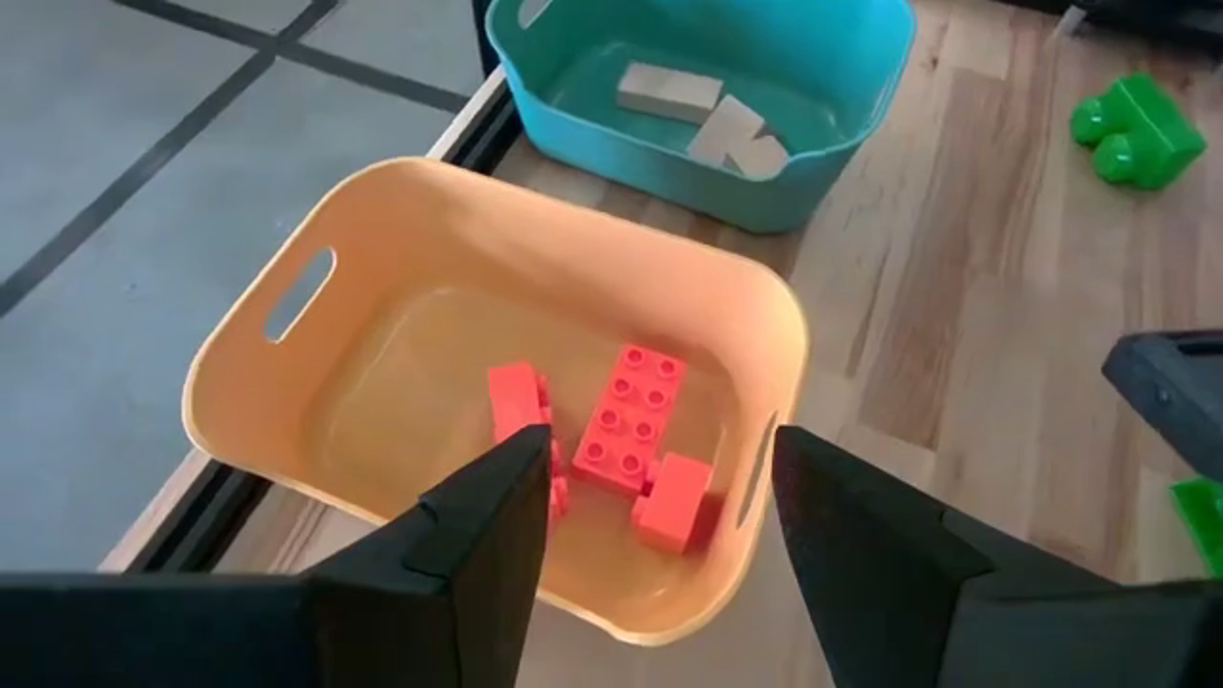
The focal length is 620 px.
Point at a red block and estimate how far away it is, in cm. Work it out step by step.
Position in the image: (618, 448)
Edge pixels: (604, 486), (654, 352)
Span in the image = √((654 - 604)² + (486 - 352)²) = 143 px
True span ≈ 6.6 cm
Depth = focal length × true span / span in the image = 620 × 6.6 / 143 = 28.6 cm
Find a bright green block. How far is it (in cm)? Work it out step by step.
Position in the image: (1132, 123)
Edge pixels: (1101, 96), (1170, 180)
Span in the image = √((1170 - 1101)² + (180 - 96)²) = 109 px
True span ≈ 6.4 cm
Depth = focal length × true span / span in the image = 620 × 6.4 / 109 = 36.4 cm
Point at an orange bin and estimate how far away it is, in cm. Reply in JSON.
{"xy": [486, 276], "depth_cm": 31.2}
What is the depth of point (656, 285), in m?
0.269
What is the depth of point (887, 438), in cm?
29.1
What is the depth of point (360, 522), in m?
0.272
